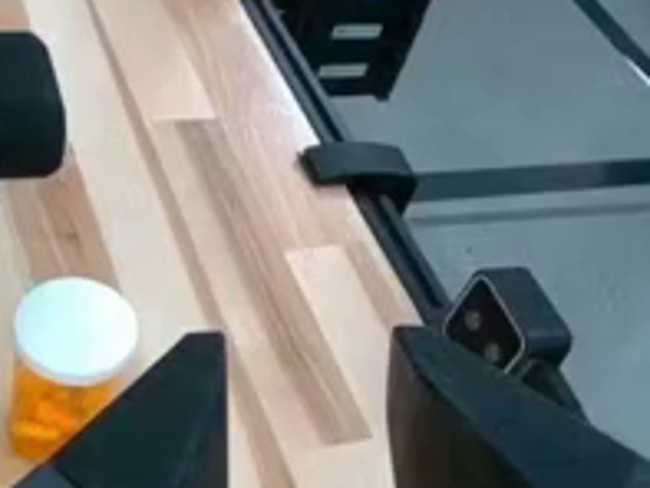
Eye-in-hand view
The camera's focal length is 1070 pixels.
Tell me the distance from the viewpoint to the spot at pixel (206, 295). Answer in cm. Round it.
50 centimetres
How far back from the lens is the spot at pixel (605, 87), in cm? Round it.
240 centimetres
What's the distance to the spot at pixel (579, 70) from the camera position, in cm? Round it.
242 centimetres
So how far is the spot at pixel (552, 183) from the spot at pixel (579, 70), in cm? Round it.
44 centimetres
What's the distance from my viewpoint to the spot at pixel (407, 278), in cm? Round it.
55 centimetres
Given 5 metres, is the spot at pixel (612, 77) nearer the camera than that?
yes
